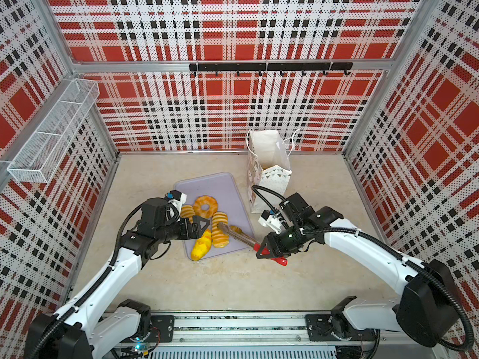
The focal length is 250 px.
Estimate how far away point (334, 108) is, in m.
1.089
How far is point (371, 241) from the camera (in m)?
0.503
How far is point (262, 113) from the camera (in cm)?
112.3
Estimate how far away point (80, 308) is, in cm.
43.2
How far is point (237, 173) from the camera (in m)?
1.147
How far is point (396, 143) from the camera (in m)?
0.933
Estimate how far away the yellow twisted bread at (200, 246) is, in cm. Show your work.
True span ≈ 10.3 cm
Opposite edges: (190, 257), (211, 236)
Span in pixels = √((211 − 190)² + (257 − 236)²) = 30 px
Depth = focal length × true span ÷ span in pixels = 250 × 10.3 ÷ 30 = 85.8 cm
